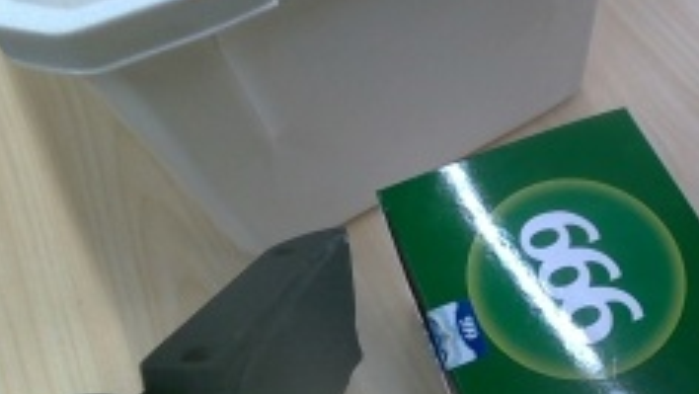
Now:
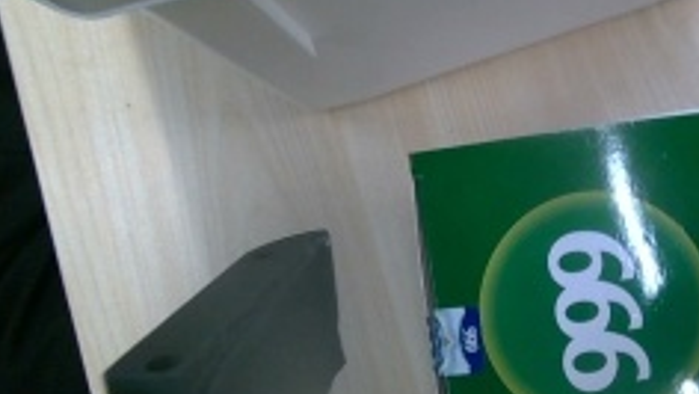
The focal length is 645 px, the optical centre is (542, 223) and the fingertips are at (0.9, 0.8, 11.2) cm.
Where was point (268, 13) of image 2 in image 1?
[238, 80]
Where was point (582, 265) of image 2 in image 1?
[551, 239]
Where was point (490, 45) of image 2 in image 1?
[425, 160]
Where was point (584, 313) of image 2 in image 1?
[567, 277]
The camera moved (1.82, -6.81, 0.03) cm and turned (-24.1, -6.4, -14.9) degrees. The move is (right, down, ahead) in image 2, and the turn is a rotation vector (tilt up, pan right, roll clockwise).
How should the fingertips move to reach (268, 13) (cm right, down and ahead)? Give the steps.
Match in image 1: (238, 80)
Lens distortion: small
With the camera's turn undone = (238, 80) rotated by (24.1, 6.4, 14.9) degrees = (356, -324)
Parallax in y = -324 - 13 = -337 px
Pixels from centre = -324 - 223 = -547 px
Depth = (focal length * move down - pixels from centre * move ahead) / parallax = (645 * (-6.81) - (-547) * 0.03) / (-337) = (-4392.45 - (-16.41)) / (-337) = -4376.04 / (-337) = 13.0 cm
Right of the camera = (x - centre x) * depth / focal length = (268 - 542) * 13.0 / 645 = -5.5 cm
Down from the camera = (y - centre y) * depth / focal length = (13 - 223) * 13.0 / 645 = -4.2 cm
Offset = (right, down, depth) - fingertips = (-5.5, -4.2, 13.0) - (0.9, 0.8, 11.2) = (-6.4, -5.0, 1.8) cm
If I closed now, would that point be between the fingertips? no
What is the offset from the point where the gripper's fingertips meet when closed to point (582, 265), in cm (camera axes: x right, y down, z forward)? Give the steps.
Match in image 1: (551, 239)
Lens distortion: small
With the camera's turn undone = (551, 239) rotated by (24.1, 6.4, 14.9) degrees = (660, -32)
Parallax in y = -32 - 265 = -297 px
Pixels from centre = -32 - 223 = -255 px
Depth = (focal length * move down - pixels from centre * move ahead) / parallax = (645 * (-6.81) - (-255) * 0.03) / (-297) = (-4392.45 - (-7.65)) / (-297) = -4384.8 / (-297) = 14.8 cm
Right of the camera = (x - centre x) * depth / focal length = (582 - 542) * 14.8 / 645 = 0.9 cm
Down from the camera = (y - centre y) * depth / focal length = (265 - 223) * 14.8 / 645 = 1.0 cm
Offset = (right, down, depth) - fingertips = (0.9, 1.0, 14.8) - (0.9, 0.8, 11.2) = (0.0, 0.2, 3.6) cm
If I closed now, would that point be between the fingertips? no
